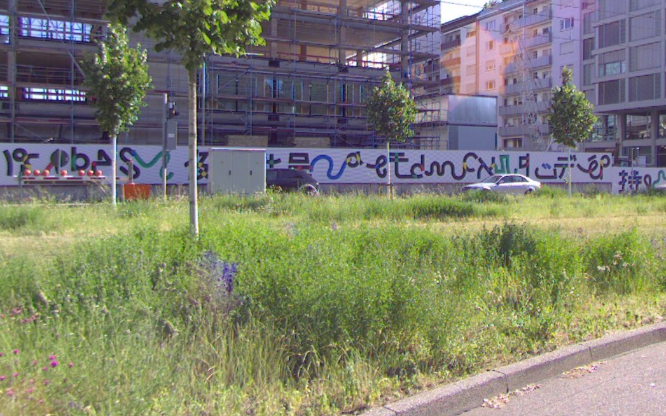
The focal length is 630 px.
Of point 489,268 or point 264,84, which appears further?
point 264,84

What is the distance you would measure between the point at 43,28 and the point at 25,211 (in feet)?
105

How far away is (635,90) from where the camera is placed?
63433mm

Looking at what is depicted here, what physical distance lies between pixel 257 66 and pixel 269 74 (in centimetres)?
102

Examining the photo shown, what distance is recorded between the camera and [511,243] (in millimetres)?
7881

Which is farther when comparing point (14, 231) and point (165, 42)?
point (14, 231)

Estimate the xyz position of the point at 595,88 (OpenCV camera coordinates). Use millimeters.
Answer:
(29720, -12901, 68480)

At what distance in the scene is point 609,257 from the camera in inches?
307

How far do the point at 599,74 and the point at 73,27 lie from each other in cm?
5405

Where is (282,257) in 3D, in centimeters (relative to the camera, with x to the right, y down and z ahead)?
(-44, 42, 560)

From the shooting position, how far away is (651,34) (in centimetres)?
6127

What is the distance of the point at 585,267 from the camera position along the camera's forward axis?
7.86 metres

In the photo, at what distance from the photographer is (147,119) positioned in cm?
3941

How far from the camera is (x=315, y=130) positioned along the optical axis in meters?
45.6

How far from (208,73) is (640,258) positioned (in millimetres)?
37713

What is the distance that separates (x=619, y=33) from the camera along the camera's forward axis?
6495 centimetres

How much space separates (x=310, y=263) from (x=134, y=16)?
313 cm

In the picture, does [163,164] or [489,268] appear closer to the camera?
[489,268]

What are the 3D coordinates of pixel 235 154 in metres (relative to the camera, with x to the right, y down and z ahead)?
(-3.82, -2.06, 24.73)

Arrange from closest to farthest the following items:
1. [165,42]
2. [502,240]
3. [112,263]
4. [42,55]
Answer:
[112,263] < [165,42] < [502,240] < [42,55]

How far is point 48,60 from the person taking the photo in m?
43.1

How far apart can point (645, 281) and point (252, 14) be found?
5599mm

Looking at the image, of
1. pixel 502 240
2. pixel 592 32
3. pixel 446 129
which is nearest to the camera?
pixel 502 240
